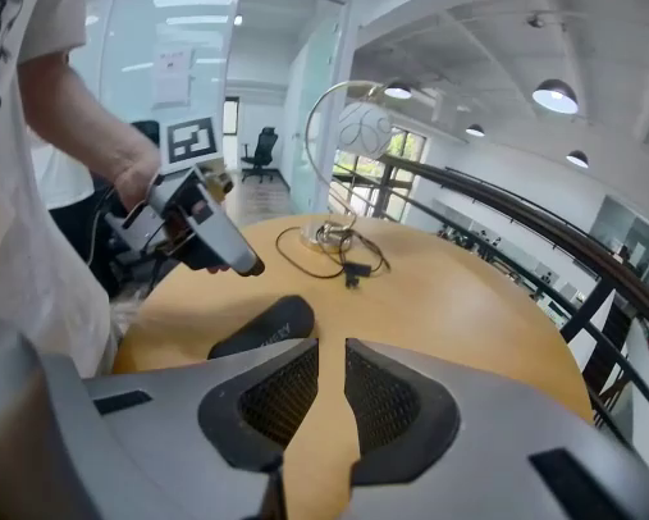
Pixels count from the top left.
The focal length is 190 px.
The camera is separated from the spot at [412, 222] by 4.34 metres.
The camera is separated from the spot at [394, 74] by 2.84 metres.
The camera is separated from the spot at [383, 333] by 0.31 metres.
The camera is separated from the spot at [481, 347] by 0.29 metres.
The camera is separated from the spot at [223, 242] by 0.17 metres.
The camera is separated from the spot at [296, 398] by 0.09 metres.
